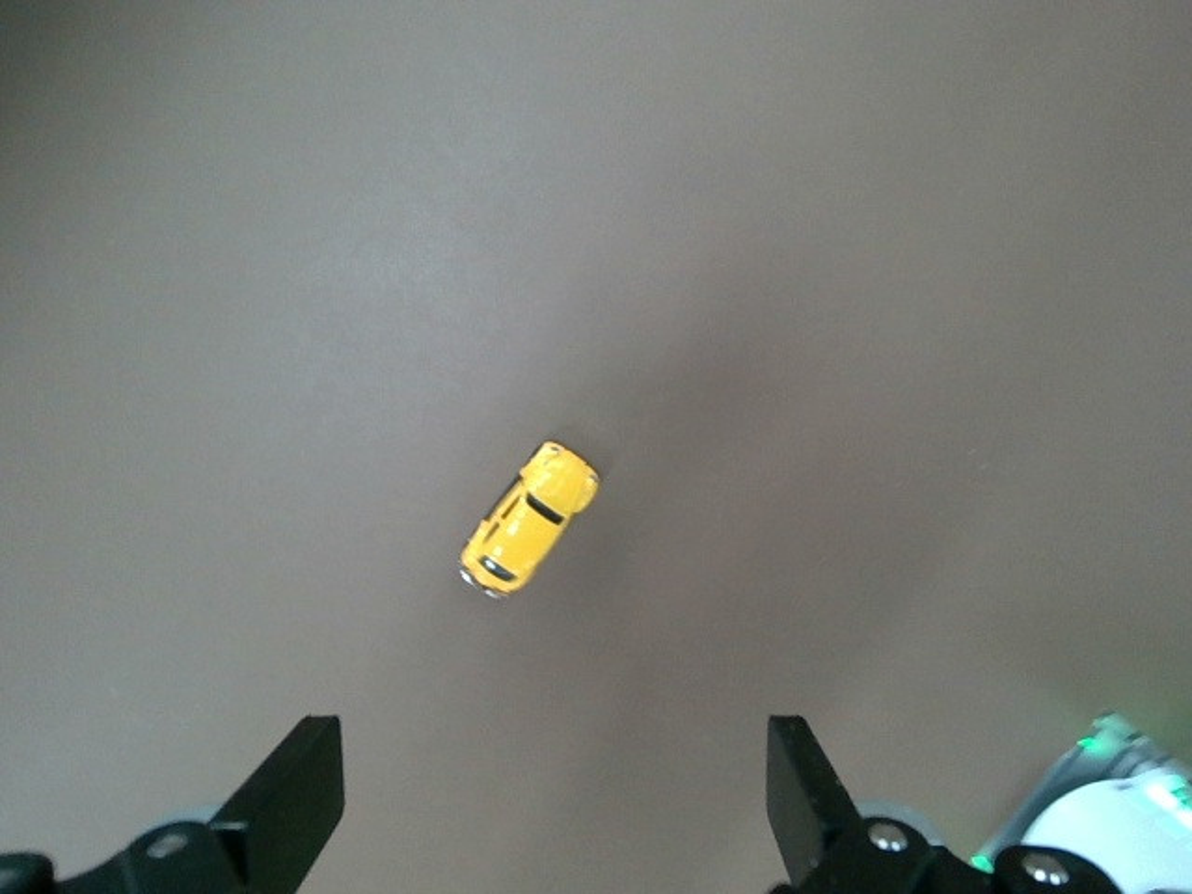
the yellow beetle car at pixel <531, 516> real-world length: 108 millimeters
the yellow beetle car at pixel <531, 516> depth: 456 millimeters
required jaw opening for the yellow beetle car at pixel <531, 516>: 46 millimeters
